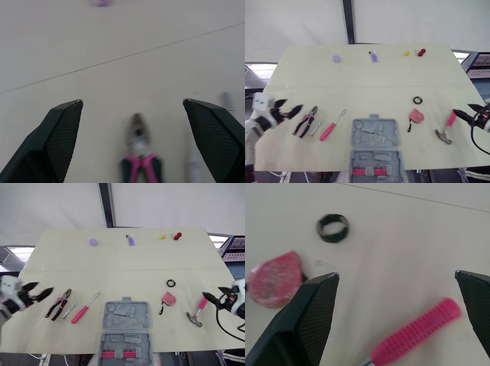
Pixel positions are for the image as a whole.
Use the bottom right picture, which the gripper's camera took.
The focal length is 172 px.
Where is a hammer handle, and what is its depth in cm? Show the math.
Pixel: (415, 338)
Endpoints: (408, 324), (421, 342)
Apparent size = sqrt((421 - 408)**2 + (342 - 324)**2) = 22 px
True size ~ 2.0 cm
Depth = focal length * true size / apparent size = 172 * 2.0 / 22 = 15.6 cm
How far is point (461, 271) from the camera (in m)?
0.098
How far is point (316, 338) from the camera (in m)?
0.068
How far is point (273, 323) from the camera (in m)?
0.057
